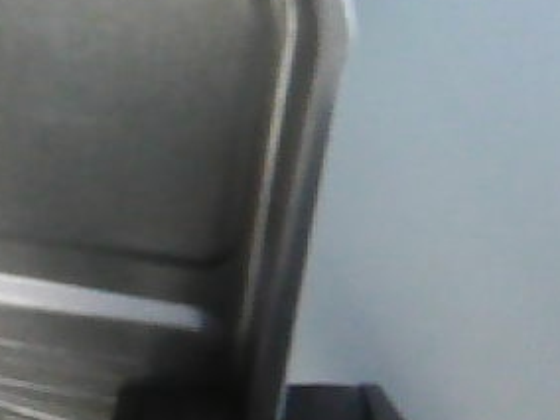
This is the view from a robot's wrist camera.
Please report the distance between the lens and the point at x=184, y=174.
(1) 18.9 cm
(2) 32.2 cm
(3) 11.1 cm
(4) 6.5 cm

3

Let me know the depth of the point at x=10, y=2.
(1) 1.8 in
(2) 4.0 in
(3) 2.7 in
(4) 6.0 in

2

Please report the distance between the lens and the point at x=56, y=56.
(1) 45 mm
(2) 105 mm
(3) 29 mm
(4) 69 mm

2

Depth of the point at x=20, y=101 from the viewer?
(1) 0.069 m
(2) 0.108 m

2

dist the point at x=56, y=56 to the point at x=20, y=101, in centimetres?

0.7 cm

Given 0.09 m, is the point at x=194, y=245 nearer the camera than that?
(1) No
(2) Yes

1

